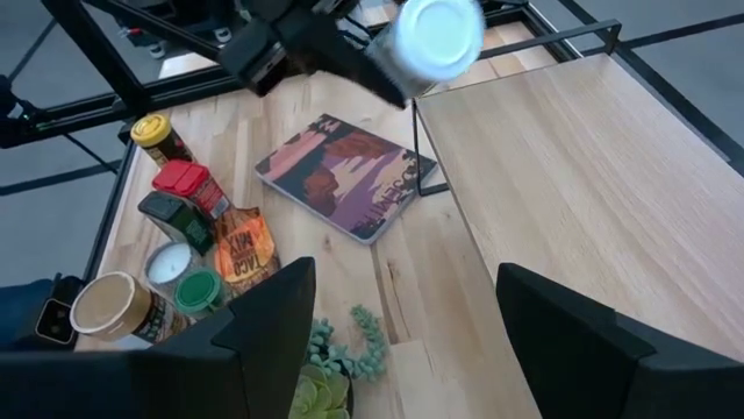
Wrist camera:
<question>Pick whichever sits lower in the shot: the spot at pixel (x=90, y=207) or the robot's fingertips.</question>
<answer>In the shot, the robot's fingertips appear lower than the spot at pixel (x=90, y=207).</answer>
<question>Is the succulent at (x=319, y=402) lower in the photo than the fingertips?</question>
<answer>Yes.</answer>
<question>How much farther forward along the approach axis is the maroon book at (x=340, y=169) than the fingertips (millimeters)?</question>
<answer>419 millimeters forward.</answer>
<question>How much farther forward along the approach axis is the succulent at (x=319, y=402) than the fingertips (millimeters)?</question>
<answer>118 millimeters forward.</answer>
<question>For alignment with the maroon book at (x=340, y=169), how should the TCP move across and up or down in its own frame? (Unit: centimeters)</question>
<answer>It's 5.9 centimeters to the left and 7.5 centimeters down.</answer>
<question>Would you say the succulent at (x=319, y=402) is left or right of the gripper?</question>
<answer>That's left.</answer>
